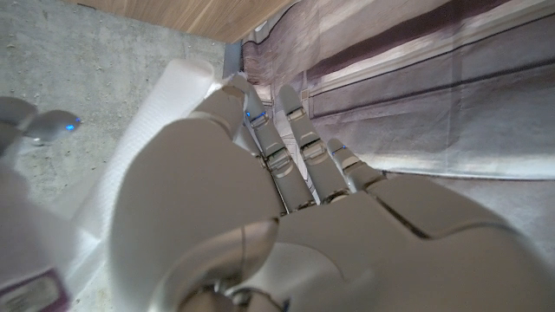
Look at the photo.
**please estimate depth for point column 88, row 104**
52.1cm

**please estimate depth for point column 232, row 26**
62.1cm

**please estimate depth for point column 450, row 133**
28.1cm

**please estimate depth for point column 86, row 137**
52.5cm

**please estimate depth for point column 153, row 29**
59.8cm

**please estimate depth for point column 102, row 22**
52.5cm

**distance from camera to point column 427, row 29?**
30.6cm

